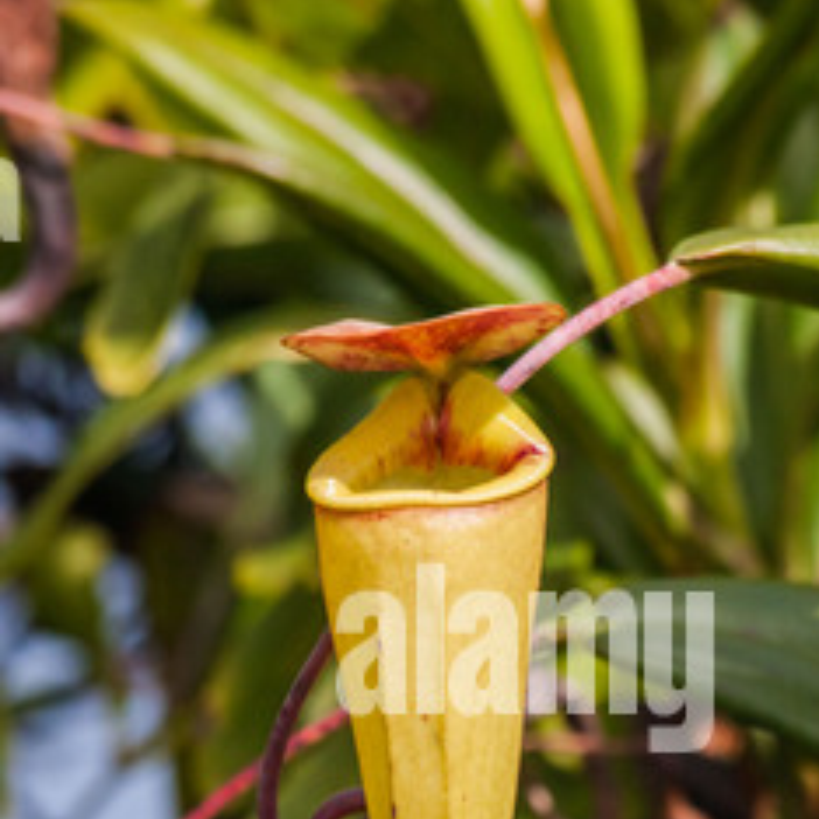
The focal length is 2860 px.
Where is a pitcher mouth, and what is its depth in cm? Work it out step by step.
Location: (432, 449)
Edges: (309, 474), (540, 432)
Size in pixels = sqrt((540 - 309)^2 + (474 - 432)^2) = 235 px
Physical size: about 3.9 cm
Distance from the camera = focal length * physical size / size in pixels = 2860 * 3.9 / 235 = 47.5 cm
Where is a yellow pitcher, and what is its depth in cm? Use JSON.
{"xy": [435, 656], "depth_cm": 44.1}
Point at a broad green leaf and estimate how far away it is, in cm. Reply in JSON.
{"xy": [390, 211], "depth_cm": 67.4}
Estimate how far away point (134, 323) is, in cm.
74.6
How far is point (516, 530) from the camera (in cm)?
45.0
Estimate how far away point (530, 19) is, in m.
0.682
